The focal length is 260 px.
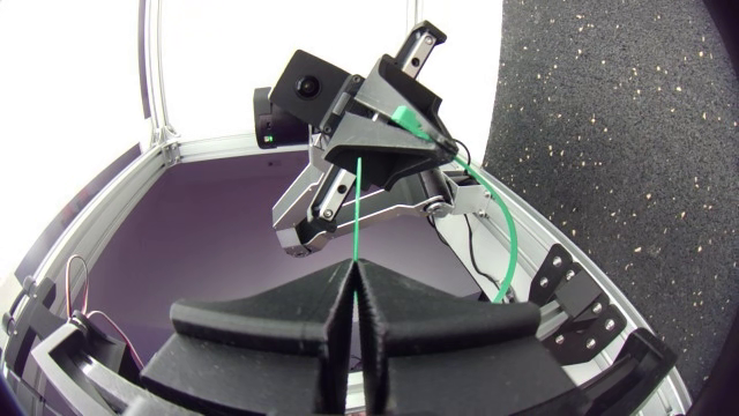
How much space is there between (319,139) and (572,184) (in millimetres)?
320

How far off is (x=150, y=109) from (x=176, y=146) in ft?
0.47

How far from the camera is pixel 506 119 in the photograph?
376mm

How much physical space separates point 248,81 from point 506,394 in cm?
77.7

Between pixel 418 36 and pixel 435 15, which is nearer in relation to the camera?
pixel 418 36

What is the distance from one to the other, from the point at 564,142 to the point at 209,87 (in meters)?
0.81

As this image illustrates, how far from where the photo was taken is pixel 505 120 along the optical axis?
380mm

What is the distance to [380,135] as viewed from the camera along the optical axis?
11.5 centimetres

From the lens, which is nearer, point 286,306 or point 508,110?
point 286,306

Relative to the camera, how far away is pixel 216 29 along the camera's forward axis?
54.0 cm

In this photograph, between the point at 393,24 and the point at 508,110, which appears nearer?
the point at 508,110

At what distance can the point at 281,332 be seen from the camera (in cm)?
3.7

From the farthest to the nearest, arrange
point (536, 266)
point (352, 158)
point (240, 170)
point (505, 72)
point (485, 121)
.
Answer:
point (240, 170) > point (485, 121) > point (505, 72) > point (536, 266) > point (352, 158)

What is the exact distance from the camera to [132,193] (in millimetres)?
450

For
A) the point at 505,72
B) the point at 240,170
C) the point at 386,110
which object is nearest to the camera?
the point at 386,110

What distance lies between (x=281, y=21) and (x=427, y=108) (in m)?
0.65

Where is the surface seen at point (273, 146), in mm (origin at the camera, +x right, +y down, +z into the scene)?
(-83, -47, 242)

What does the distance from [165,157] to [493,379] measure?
0.82 metres

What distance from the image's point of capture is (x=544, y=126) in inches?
11.71

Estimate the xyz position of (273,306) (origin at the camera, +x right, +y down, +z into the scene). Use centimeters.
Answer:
(-1.7, 2.3, 4.8)

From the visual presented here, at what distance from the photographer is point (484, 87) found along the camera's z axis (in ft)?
1.42

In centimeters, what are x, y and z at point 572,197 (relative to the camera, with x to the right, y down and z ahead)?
(28.2, 0.3, 26.3)

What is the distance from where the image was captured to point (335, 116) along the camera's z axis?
16.9 centimetres
